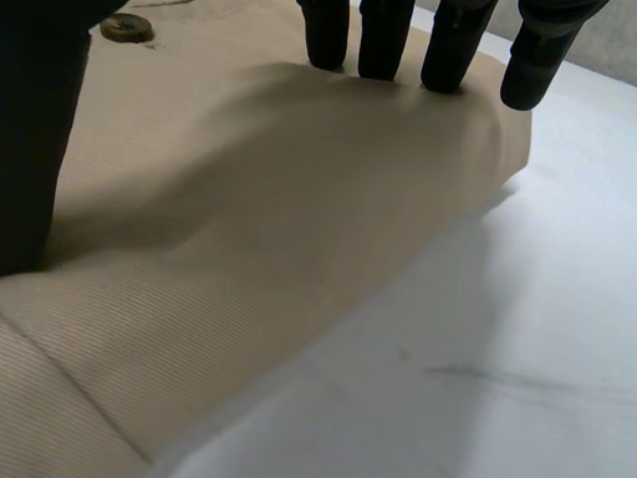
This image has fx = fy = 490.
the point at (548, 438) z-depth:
0.124 meters.
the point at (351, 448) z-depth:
0.109 meters.
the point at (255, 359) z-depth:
0.098 meters.
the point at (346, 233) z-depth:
0.121 meters.
